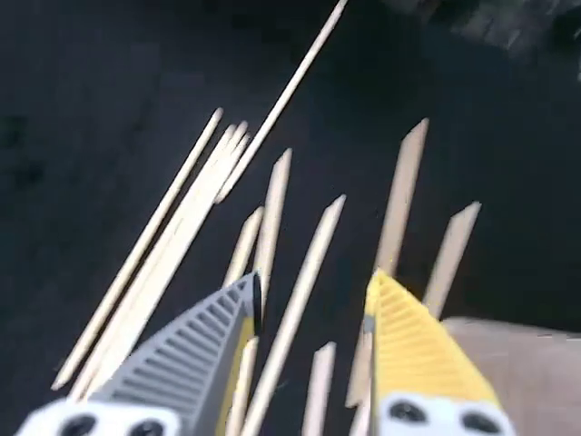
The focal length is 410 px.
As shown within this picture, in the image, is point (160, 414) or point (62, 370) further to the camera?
point (62, 370)

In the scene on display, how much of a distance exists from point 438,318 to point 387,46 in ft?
0.64

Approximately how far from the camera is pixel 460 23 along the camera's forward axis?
31.6 centimetres

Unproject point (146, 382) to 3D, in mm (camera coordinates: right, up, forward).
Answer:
(-27, -34, 83)

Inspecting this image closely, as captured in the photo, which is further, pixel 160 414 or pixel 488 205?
pixel 488 205

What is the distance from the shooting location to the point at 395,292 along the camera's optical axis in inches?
4.67

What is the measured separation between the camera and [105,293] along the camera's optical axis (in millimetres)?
248

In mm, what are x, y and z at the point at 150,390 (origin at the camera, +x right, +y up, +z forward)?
(-26, -35, 81)

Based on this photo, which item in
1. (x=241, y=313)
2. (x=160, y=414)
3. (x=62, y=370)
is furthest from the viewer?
(x=62, y=370)

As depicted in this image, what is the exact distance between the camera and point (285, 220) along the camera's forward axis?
0.879 ft

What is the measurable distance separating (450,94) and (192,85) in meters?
0.18

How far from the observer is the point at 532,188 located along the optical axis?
0.29 meters

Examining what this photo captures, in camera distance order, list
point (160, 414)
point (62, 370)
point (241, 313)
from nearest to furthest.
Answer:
point (160, 414), point (241, 313), point (62, 370)

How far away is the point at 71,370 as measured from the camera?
0.24 metres

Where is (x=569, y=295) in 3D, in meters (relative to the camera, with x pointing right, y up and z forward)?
(0.192, -0.055, 0.274)

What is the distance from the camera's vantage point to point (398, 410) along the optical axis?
7.5 cm

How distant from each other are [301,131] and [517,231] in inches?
6.35

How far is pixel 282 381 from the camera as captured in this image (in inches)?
9.73

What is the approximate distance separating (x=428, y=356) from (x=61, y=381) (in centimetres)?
22.4

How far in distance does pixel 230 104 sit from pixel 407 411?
0.24 meters

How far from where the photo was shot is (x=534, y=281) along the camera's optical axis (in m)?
0.27

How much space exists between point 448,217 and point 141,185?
0.20 meters

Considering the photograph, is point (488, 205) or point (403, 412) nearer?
point (403, 412)
